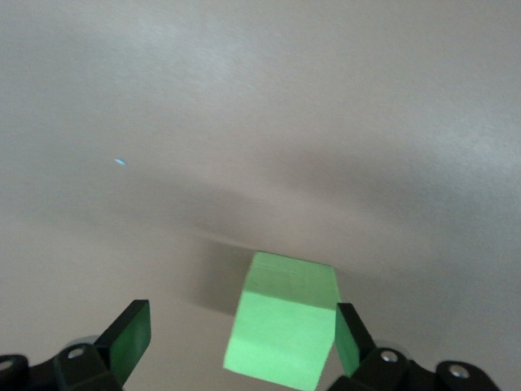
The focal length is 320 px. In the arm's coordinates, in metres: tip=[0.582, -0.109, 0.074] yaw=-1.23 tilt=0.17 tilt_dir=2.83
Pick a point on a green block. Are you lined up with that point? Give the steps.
Green block: pixel (285, 321)
Spot straight below the gripper: (249, 297)
Gap right in the image ≈ 0.021 m
Gap up in the image ≈ -0.015 m
Image right, in the arm's axes = (cos(yaw), sin(yaw)) = (cos(-1.23), sin(-1.23)) = (0.334, -0.942)
Image up, in the arm's axes = (-sin(yaw), cos(yaw)) = (0.942, 0.334)
Move = gap right × image right + gap up × image up = 0.021 × (0.334, -0.942) + (-0.015) × (0.942, 0.334) = (-0.007, -0.025) m
New position = tip + move = (0.582, -0.109) + (-0.007, -0.025) = (0.575, -0.134) m
Distance to move = √((-0.007)² + (-0.025)²) = 0.026 m
Lined up (within 0.02 m)? 0.026 ≥ 0.02, so no
